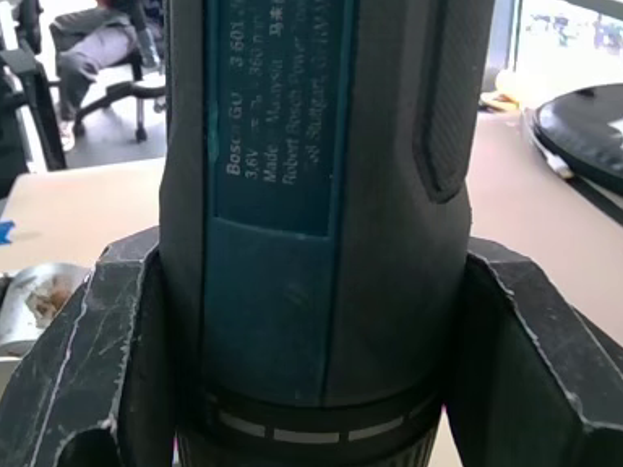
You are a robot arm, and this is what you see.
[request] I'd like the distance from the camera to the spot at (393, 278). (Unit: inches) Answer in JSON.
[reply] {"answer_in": 2.7}
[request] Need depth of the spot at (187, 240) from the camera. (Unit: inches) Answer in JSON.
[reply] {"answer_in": 2.8}
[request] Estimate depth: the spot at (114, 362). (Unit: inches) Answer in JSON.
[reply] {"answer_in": 2.4}
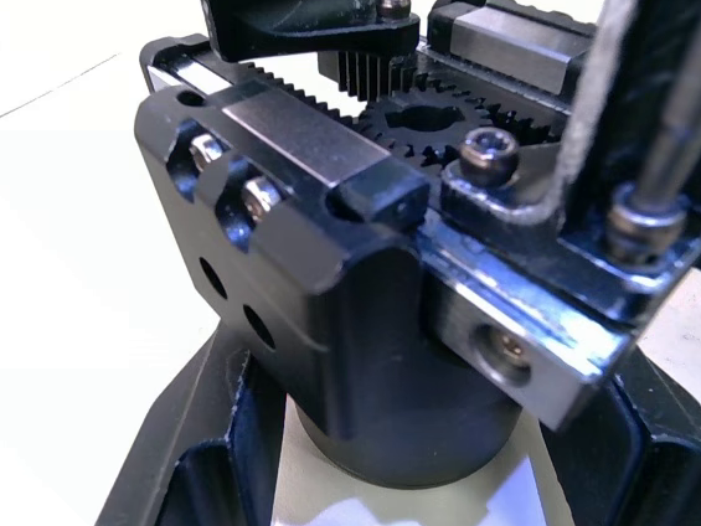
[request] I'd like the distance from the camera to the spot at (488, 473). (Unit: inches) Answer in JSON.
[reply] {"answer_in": 3.6}
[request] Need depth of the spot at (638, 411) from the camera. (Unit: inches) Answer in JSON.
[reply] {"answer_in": 2.3}
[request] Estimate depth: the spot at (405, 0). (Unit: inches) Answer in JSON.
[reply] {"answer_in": 2.8}
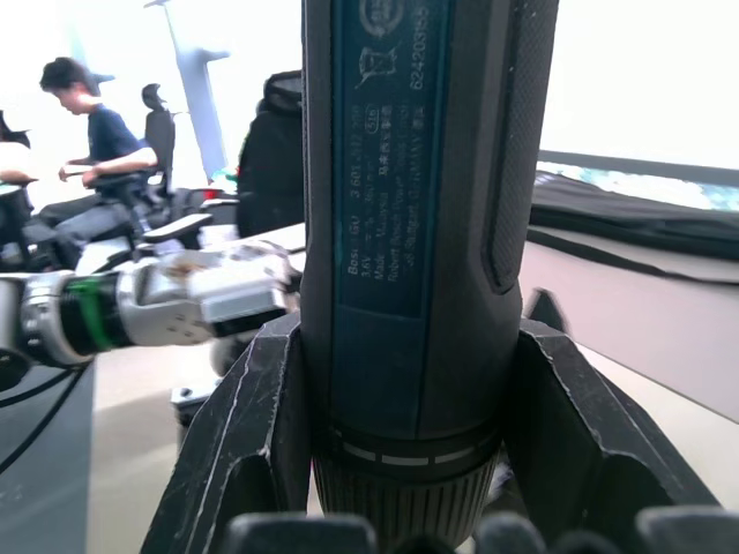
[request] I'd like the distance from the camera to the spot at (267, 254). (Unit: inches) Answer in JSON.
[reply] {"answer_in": 12.0}
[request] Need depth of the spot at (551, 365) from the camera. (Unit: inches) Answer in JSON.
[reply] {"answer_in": 2.7}
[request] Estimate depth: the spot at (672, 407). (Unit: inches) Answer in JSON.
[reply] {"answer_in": 12.2}
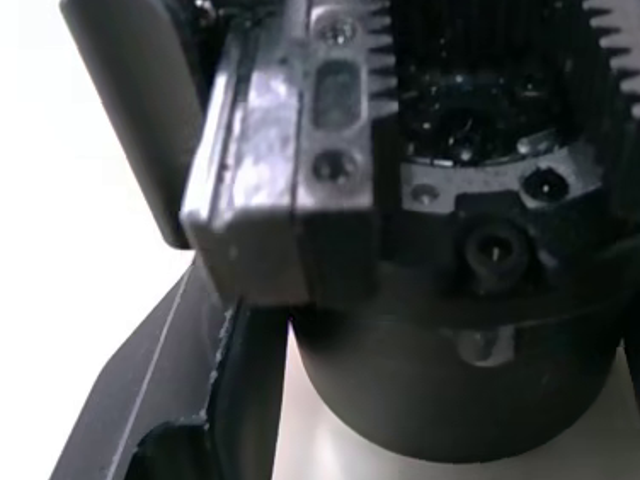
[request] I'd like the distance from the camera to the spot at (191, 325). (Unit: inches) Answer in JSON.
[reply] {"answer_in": 2.7}
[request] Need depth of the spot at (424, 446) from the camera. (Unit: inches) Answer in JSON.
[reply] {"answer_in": 3.3}
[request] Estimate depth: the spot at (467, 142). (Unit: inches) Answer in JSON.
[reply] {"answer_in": 2.5}
